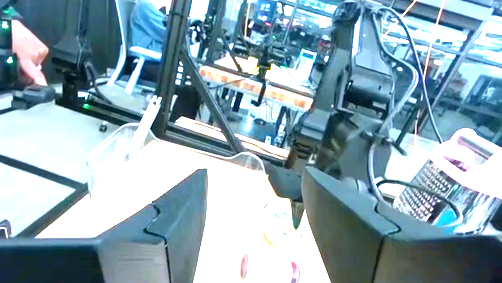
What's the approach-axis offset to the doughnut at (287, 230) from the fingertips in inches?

approximately 10.8 in

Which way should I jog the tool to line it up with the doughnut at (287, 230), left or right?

right

